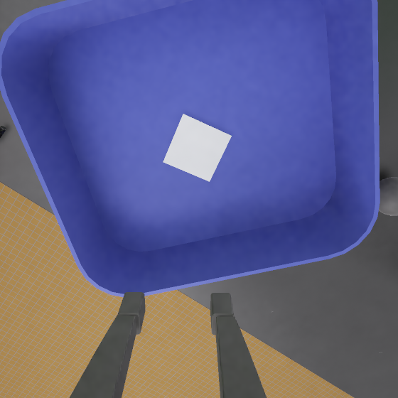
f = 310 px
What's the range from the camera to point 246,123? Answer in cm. That's 32.8 cm.
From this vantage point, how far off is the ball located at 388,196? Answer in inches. Depth: 12.9 in.
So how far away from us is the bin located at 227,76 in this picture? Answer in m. Somewhere near 0.311 m.
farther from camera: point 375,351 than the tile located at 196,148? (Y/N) Y.
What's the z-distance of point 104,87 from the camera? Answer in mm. I'd estimate 312 mm.
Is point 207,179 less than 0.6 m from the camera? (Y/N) Y.
